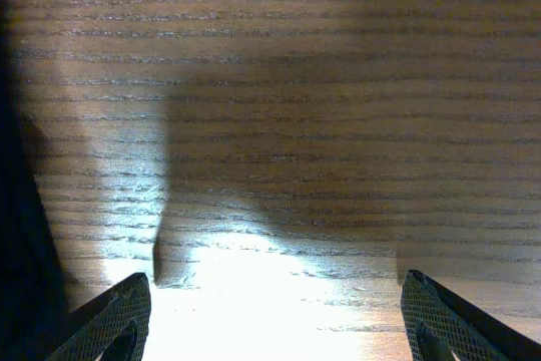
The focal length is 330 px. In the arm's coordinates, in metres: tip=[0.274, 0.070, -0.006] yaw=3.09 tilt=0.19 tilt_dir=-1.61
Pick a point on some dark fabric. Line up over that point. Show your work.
Dark fabric: at (10, 294)
Going straight down, the gripper lands at: (273, 284)
Error right in the picture ≈ -0.079 m
Error up in the picture ≈ -0.001 m
Picture right, in the arm's axes = (cos(yaw), sin(yaw)) = (cos(3.09), sin(3.09)) = (-0.999, 0.052)
Picture up, in the arm's axes = (-sin(yaw), cos(yaw)) = (-0.052, -0.999)
Move = error right × picture right + error up × picture up = -0.079 × (-0.999, 0.052) + (-0.001) × (-0.052, -0.999) = (0.079, -0.003) m
New position = tip + move = (0.274, 0.070) + (0.079, -0.003) = (0.353, 0.067) m
Distance to move = √(0.079² + (-0.003)²) = 0.079 m
Lined up before moving (within 0.02 m)? 0.079 ≥ 0.02, so no
